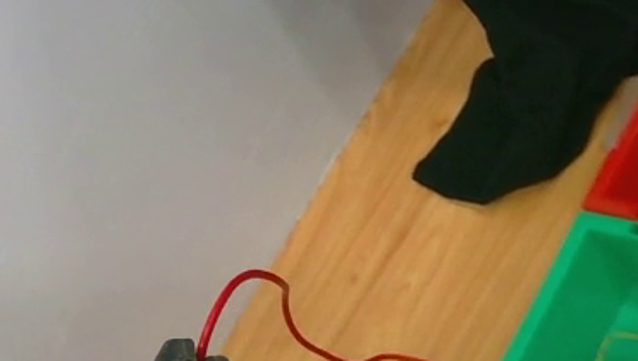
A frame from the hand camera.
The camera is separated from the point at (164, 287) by 62.9 cm.
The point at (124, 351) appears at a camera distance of 61.8 cm.
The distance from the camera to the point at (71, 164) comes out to 54.9 cm.
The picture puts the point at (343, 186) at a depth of 69.2 cm.
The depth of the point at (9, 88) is 50.8 cm.
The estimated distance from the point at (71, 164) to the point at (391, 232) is 26.5 cm.
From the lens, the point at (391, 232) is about 63.1 cm away.
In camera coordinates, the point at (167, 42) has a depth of 57.9 cm.
